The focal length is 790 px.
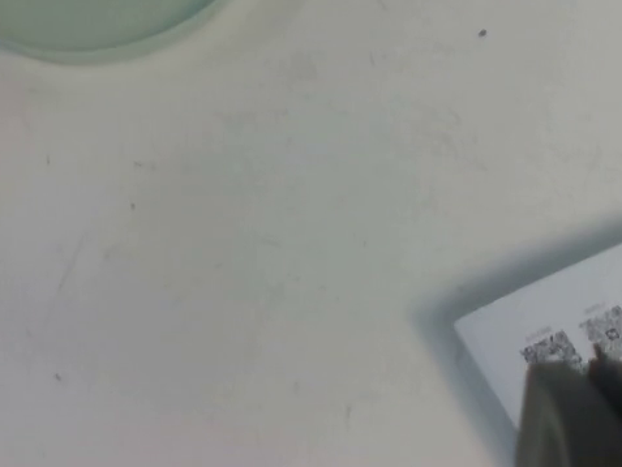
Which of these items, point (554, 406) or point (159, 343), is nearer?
point (554, 406)

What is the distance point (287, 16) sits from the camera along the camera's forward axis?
44.1 centimetres

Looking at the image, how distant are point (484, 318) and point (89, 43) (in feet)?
0.858

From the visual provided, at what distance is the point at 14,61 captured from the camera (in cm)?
43.9

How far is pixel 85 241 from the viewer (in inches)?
15.20

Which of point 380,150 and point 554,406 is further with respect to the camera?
point 380,150

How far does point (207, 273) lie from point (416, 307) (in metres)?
0.099

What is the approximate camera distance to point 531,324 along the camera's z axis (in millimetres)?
334

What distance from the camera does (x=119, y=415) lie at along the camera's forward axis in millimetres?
346

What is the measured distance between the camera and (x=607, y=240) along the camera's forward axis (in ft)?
1.215

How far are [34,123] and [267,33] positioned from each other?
0.135 meters

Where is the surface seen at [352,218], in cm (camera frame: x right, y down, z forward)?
(2.0, -0.7, 38.3)

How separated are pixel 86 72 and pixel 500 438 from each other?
0.286m

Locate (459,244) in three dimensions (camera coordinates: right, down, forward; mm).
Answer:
(69, 5, 373)

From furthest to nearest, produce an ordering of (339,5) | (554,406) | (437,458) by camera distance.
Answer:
(339,5) → (437,458) → (554,406)

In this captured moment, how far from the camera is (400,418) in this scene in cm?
33.8

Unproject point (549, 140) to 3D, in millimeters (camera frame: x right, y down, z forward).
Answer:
(116, -45, 395)

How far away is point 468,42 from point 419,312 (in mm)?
156

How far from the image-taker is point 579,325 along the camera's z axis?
1.092 ft

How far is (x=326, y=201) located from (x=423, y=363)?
9.3 cm

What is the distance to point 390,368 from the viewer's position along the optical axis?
1.140 feet

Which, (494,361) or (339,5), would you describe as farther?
(339,5)

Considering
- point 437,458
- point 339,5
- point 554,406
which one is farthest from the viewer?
point 339,5
